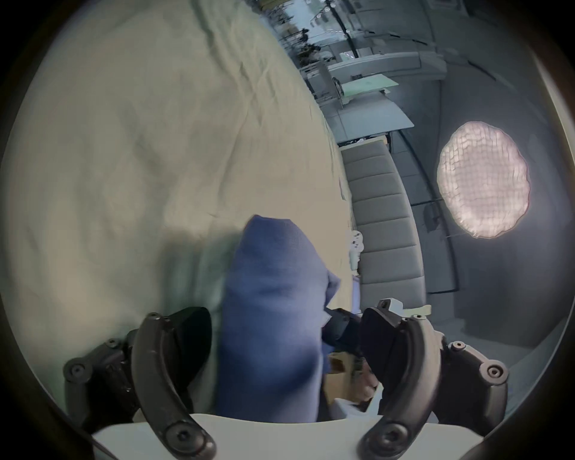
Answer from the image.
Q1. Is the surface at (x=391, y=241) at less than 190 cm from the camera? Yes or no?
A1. yes

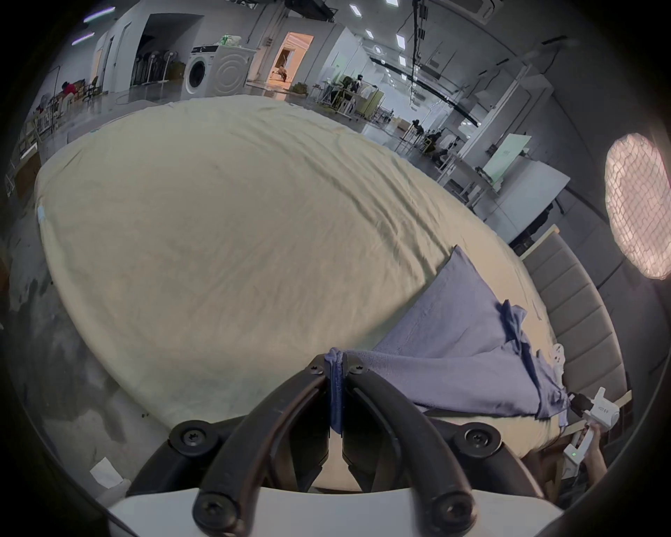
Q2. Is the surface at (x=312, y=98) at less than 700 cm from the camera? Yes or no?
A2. yes

